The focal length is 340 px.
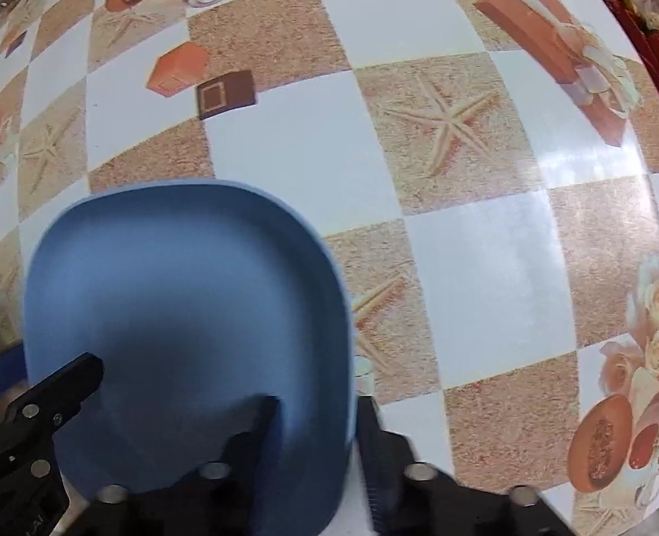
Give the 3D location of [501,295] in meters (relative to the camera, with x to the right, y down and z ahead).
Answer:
(0.092, 0.012, 0.167)

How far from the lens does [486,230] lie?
0.170 m

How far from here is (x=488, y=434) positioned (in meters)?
0.163

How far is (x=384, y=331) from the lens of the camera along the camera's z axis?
169mm

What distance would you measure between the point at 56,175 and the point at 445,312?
0.900 feet

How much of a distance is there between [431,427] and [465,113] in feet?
0.583

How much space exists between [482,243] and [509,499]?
5.25 inches

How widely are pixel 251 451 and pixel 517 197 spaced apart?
180mm

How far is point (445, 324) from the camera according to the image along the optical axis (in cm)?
16.7

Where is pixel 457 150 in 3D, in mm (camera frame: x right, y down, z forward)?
(70, -66, 173)

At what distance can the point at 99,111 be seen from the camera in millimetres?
186

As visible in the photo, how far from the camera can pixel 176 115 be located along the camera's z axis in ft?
0.597

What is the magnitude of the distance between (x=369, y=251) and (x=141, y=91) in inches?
7.30

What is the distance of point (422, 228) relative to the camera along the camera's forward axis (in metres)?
0.171

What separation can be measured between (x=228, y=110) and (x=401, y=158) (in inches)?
4.02

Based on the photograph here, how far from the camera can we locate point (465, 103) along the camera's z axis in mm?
174

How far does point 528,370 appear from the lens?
164 millimetres

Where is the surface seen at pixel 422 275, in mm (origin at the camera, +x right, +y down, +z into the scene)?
(47, 3, 169)
